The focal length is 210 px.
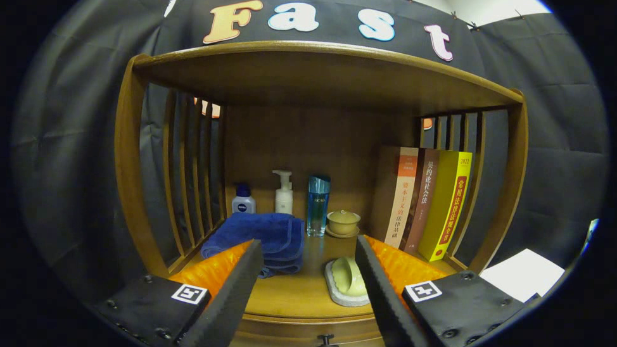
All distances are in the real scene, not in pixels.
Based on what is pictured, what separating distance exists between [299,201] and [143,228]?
39.2 centimetres

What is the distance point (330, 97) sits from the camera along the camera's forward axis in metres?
0.369

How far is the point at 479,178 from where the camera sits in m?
0.288

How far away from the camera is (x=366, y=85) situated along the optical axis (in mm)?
271

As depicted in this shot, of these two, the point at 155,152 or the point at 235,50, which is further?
the point at 155,152

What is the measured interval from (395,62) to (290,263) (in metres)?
0.374

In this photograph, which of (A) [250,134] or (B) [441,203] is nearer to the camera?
(B) [441,203]

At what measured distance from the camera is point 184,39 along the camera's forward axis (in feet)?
2.163

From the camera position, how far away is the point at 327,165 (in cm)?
53.1

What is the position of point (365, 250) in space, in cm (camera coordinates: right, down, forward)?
(3.7, 5.8, 12.3)

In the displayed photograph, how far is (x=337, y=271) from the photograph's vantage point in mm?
315

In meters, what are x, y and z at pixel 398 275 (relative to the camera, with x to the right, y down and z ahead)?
(0.047, 0.062, 0.089)

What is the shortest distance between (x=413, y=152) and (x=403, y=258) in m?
0.314

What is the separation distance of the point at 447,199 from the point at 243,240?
15.64 inches

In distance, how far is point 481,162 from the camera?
283 millimetres

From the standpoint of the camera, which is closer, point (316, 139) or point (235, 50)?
point (235, 50)

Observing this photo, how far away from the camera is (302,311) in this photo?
0.248m

